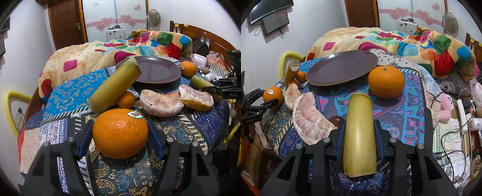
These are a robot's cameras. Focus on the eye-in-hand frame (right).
Measure how much further back the spot at pixel (x=422, y=51) is relative to the dark brown plate near (x=340, y=68). Round it. Tell me briefly. Answer: 12 centimetres farther.
Measure how much further back the spot at pixel (x=296, y=35) is relative to the spot at pixel (x=415, y=71). Round it. Tell me briefly. Answer: 74 centimetres farther.
Measure how much further back the spot at pixel (x=372, y=43) is relative to the small dark round fruit near (x=336, y=120). Round it. Tell me briefly. Answer: 28 centimetres farther.
Measure how much further back the spot at pixel (x=336, y=35) is relative to the spot at pixel (x=404, y=89). Round it. Tell me briefly. Answer: 44 centimetres farther.
Let me know the depth of the spot at pixel (x=356, y=35). Round it. Tell me briefly. Answer: I'd estimate 65 centimetres.
How far is it from the dark brown plate near (x=340, y=68) over to the small dark round fruit near (x=336, y=120)? Round it. Tell me briefly. Answer: Approximately 16 centimetres.
What is the true 3D distance from the spot at pixel (x=372, y=43) to the spot at pixel (x=296, y=35)? Round it. Tell me briefly. Answer: That's roughly 135 centimetres.
